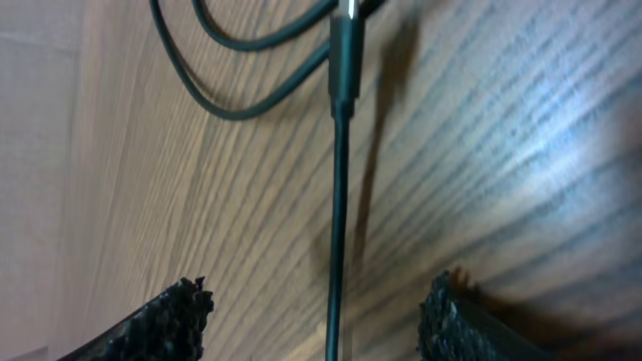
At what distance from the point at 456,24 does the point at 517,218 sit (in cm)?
5.4

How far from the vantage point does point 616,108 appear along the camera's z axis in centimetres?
6.8

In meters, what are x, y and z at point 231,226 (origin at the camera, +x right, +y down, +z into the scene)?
(-0.045, 0.025, 0.170)

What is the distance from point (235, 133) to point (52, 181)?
44.3cm

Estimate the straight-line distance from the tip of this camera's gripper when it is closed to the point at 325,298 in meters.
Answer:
0.036

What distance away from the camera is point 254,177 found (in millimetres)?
153

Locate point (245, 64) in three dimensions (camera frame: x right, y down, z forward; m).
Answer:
(-0.034, -0.053, 0.150)

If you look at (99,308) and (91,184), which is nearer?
(91,184)

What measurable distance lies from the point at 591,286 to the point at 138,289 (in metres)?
0.312

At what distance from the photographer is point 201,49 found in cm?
17.6

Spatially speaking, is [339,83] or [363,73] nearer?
[339,83]

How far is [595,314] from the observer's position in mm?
74

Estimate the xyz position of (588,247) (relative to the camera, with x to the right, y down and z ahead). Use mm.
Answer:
(61, 15, 73)

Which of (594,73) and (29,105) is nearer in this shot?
(594,73)

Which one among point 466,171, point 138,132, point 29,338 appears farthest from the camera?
point 29,338

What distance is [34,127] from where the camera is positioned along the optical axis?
0.387 metres

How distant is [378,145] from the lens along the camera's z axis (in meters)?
0.107

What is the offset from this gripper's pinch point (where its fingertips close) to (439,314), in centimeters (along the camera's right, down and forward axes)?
(3.2, 0.1, -0.9)

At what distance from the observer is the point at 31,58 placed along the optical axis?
1.098 ft

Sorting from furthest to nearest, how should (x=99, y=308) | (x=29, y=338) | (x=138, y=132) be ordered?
(x=29, y=338)
(x=99, y=308)
(x=138, y=132)

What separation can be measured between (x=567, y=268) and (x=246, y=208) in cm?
12.6

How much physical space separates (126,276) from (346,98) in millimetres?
306

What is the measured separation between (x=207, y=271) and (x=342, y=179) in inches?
5.10

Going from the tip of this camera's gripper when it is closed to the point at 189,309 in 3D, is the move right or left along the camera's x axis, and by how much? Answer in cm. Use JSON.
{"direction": "left", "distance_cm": 3.3}

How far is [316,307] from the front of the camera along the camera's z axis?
13.3cm

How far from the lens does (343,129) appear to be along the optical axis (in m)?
0.093

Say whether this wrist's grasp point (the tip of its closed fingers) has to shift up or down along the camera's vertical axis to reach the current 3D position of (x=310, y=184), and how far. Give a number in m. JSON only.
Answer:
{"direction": "up", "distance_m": 0.033}
